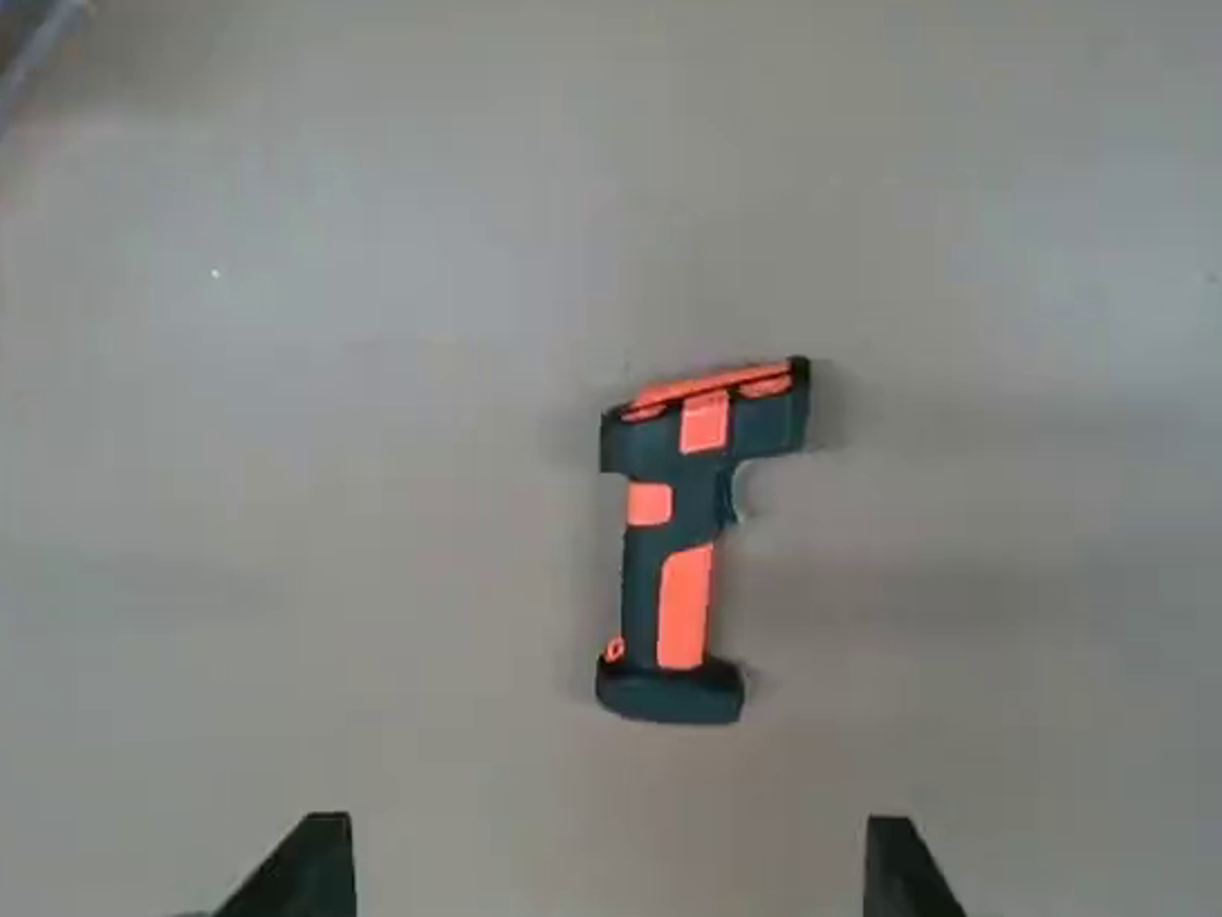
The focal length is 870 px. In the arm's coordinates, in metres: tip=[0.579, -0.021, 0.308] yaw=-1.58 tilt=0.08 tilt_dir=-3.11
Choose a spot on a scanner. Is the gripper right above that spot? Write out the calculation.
Scanner: at (680, 534)
Going straight down, the gripper lands at: (651, 535)
Gap right in the picture ≈ 0.014 m
Gap up in the picture ≈ 0.000 m
Picture right, in the arm's axes = (cos(yaw), sin(yaw)) = (cos(-1.58), sin(-1.58)) = (-0.009, -1.000)
Picture up, in the arm's axes = (-sin(yaw), cos(yaw)) = (1.000, -0.009)
Move = gap right × picture right + gap up × picture up = 0.014 × (-0.009, -1.000) + 0.000 × (1.000, -0.009) = (0.000, -0.014) m
Goal = tip + move = (0.579, -0.021) + (0.000, -0.014) = (0.579, -0.035) m
Distance to move = √(0.000² + (-0.014)²) = 0.014 m
Lined up (within 0.02 m)? 0.014 < 0.02, so yes
